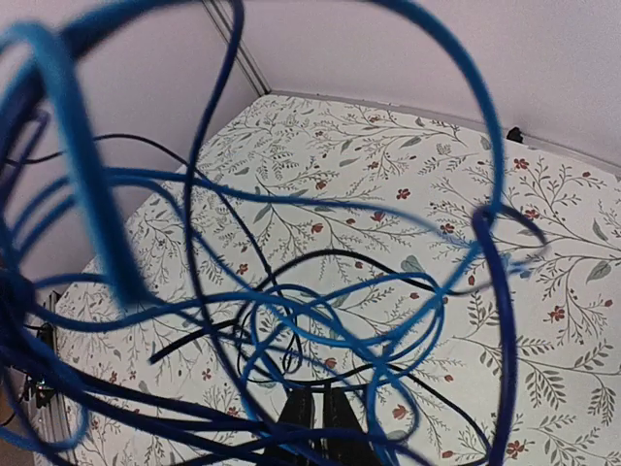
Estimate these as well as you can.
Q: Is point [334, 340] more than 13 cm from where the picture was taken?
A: Yes.
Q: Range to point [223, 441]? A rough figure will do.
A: 27 cm.
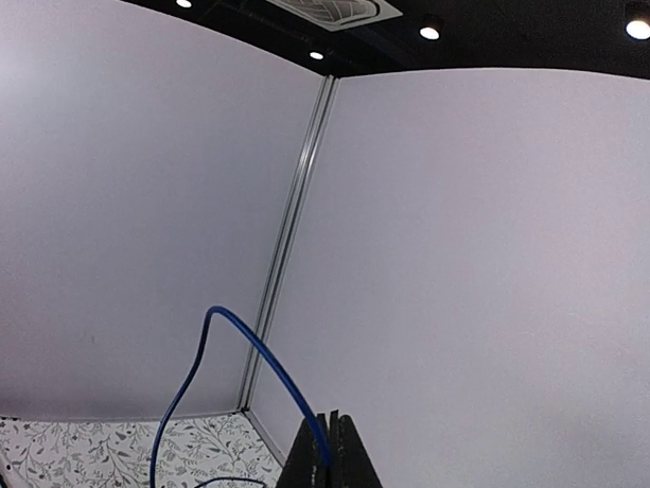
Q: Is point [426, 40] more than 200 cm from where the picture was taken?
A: Yes.
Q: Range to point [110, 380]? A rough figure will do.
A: 74 cm.
